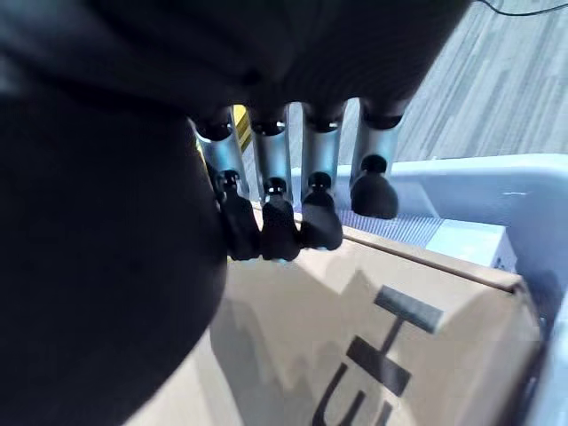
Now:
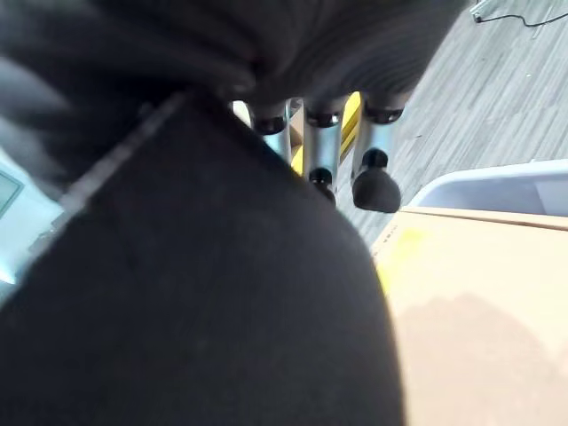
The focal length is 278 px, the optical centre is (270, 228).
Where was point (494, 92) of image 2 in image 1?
hidden
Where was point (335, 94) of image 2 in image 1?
on the gripper
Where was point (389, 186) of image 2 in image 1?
on the gripper
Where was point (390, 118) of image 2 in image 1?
on the gripper
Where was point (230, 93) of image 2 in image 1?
on the gripper
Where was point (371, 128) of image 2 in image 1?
on the gripper
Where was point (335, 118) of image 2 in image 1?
on the gripper
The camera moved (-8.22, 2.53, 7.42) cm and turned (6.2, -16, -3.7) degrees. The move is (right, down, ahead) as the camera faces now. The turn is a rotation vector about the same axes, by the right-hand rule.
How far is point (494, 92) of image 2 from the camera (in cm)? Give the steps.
In image 1: hidden, so can't triangulate
Estimated depth ~ 113.3 cm
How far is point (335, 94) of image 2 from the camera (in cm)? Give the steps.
In image 1: it moves with the camera, so can't triangulate
Estimated depth ~ 8.8 cm
